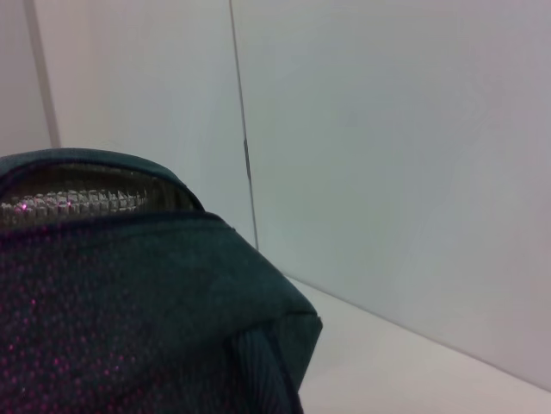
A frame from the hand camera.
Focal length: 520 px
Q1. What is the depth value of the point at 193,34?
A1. 536mm

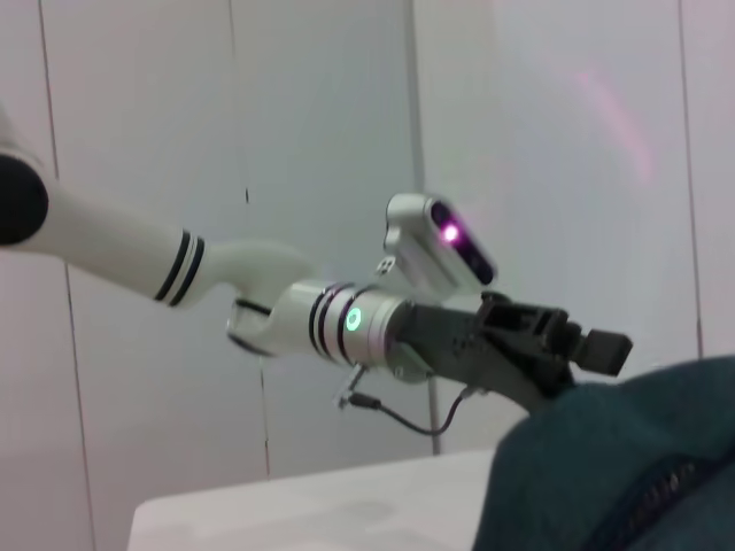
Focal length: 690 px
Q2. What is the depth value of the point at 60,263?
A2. 1453mm

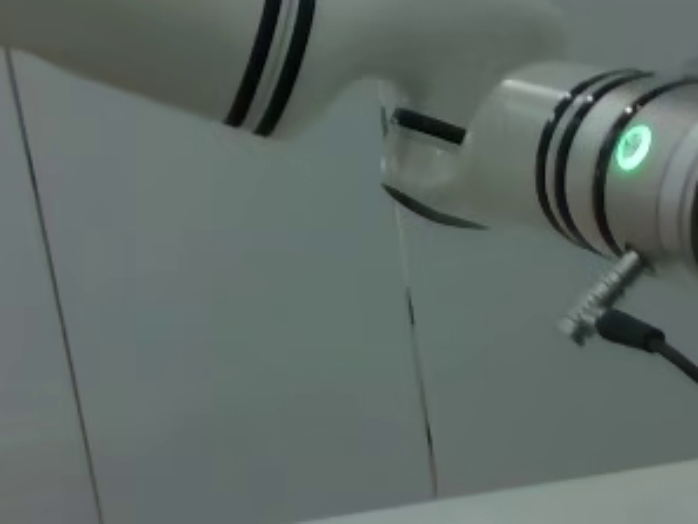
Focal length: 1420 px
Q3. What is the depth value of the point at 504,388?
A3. 1521mm

